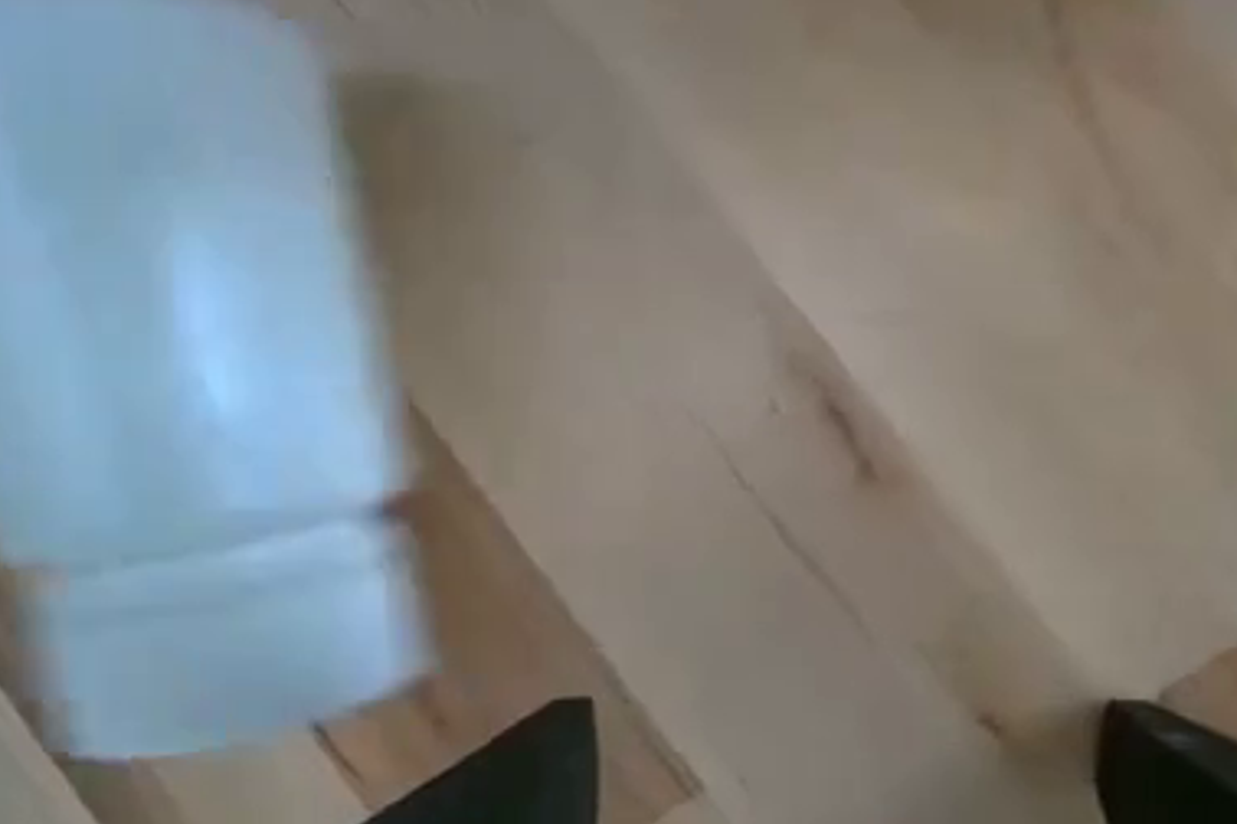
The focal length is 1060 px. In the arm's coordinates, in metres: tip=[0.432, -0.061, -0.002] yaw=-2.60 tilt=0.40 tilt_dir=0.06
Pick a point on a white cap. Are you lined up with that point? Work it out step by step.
White cap: pixel (214, 649)
Spot straight below the gripper: (880, 725)
Gap right in the image ≈ -0.063 m
Gap up in the image ≈ 0.010 m
Image right, in the arm's axes = (cos(yaw), sin(yaw)) = (cos(-2.60), sin(-2.60)) = (-0.857, -0.516)
Image up, in the arm's axes = (-sin(yaw), cos(yaw)) = (0.516, -0.857)
Move = gap right × image right + gap up × image up = -0.063 × (-0.857, -0.516) + 0.010 × (0.516, -0.857) = (0.059, 0.024) m
Target = tip + move = (0.432, -0.061) + (0.059, 0.024) = (0.491, -0.037) m
Length of the move = √(0.059² + 0.024²) = 0.064 m
Lined up (within 0.02 m)? 0.064 ≥ 0.02, so no
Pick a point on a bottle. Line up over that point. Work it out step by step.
Bottle: pixel (99, 109)
Spot straight below the gripper: (880, 725)
Gap right in the image ≈ -0.060 m
Gap up in the image ≈ 0.059 m
Image right, in the arm's axes = (cos(yaw), sin(yaw)) = (cos(-2.60), sin(-2.60)) = (-0.857, -0.516)
Image up, in the arm's axes = (-sin(yaw), cos(yaw)) = (0.516, -0.857)
Move = gap right × image right + gap up × image up = -0.060 × (-0.857, -0.516) + 0.059 × (0.516, -0.857) = (0.082, -0.020) m
Target = tip + move = (0.432, -0.061) + (0.082, -0.020) = (0.514, -0.081) m
Length of the move = √(0.082² + (-0.020)²) = 0.084 m
Lined up already (within 0.02 m)? 0.084 ≥ 0.02, so no
